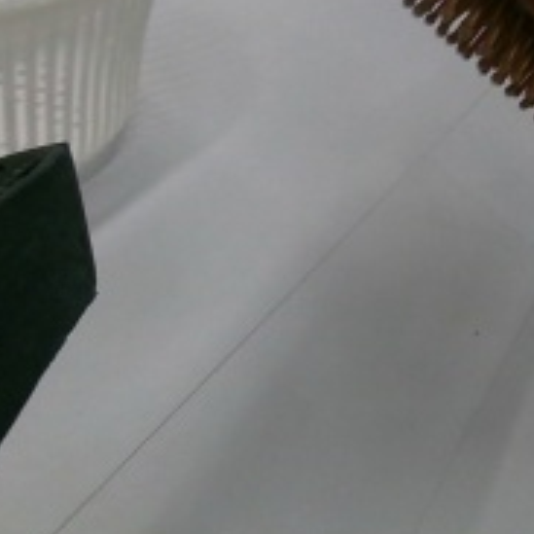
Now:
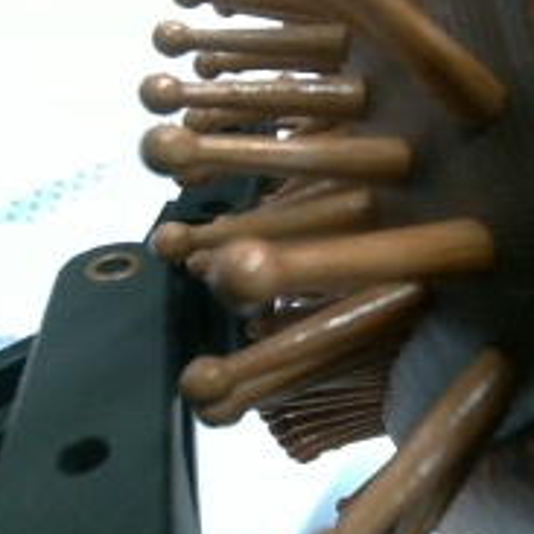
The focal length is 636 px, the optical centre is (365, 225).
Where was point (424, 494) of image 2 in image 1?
moved
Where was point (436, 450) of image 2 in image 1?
moved
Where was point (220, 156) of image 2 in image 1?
moved
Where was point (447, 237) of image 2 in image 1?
moved
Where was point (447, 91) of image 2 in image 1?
moved
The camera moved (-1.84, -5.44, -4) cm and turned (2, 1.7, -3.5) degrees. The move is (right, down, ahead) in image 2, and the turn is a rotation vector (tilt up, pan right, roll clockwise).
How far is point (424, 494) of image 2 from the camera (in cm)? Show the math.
In image 1: it moved, so can't triangulate
Estimated depth ≈ 6.3 cm
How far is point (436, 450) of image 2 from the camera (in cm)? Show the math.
In image 1: it moved, so can't triangulate
Estimated depth ≈ 6.4 cm
